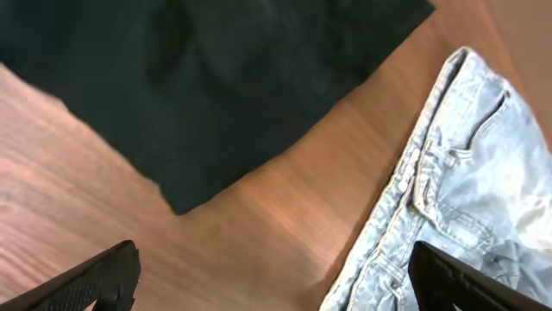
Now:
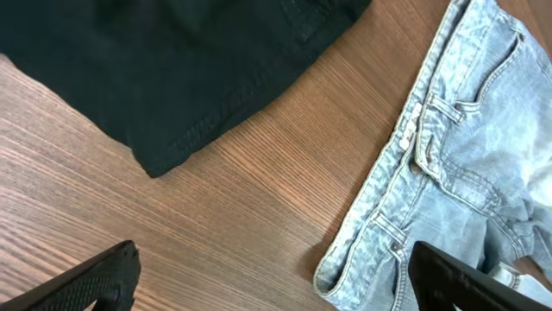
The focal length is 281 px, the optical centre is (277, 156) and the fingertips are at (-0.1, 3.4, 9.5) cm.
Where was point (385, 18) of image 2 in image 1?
[389, 73]
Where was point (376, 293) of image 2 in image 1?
out of view
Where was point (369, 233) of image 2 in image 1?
[370, 272]
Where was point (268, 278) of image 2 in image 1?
out of view
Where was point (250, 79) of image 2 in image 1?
[272, 128]
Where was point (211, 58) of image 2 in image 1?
[241, 110]
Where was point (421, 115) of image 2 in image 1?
[419, 160]
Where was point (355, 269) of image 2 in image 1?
[358, 307]
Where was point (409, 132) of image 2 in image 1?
[407, 175]
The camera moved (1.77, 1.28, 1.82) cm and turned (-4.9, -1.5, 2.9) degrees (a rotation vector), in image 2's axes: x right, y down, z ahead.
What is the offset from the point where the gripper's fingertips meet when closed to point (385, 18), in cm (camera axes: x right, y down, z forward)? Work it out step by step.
In image 1: (389, 73)
Lens distortion: small
Without the rotation = (389, 73) rotated by (4.9, 1.5, -2.9) degrees = (396, 39)
Shift in y = 39 − 18 = 21 px
Pixels from centre = 39 − 156 = -117 px
Depth = (focal length × move down − pixels from centre × move ahead) / shift = (281 × 1.28 − (-117) × 1.82) / 21 = (359.68 − (-212.94)) / 21 = 572.62 / 21 = 27.3 cm
Right of the camera = (x − centre x) × depth / focal length = (385 − 277) × 27.3 / 281 = 10.5 cm
Down from the camera = (y − centre y) × depth / focal length = (18 − 156) × 27.3 / 281 = -13.4 cm
Offset = (right, down, depth) − fingertips = (10.5, -13.4, 27.3) − (-0.1, 3.4, 9.5) = (10.6, -16.8, 17.8) cm
Would closing now pinch that exact spot? no
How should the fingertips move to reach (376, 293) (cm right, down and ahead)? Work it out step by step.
In image 1: out of view, so can't triangulate
Estimated depth ≈ 29.4 cm
Right of the camera ≈ 10.5 cm
Down from the camera ≈ 14.4 cm
Offset = (right, down, depth) − fingertips = (10.5, 14.4, 29.4) − (-0.1, 3.4, 9.5) = (10.6, 11.0, 19.9) cm
Would closing now pinch that exact spot? no
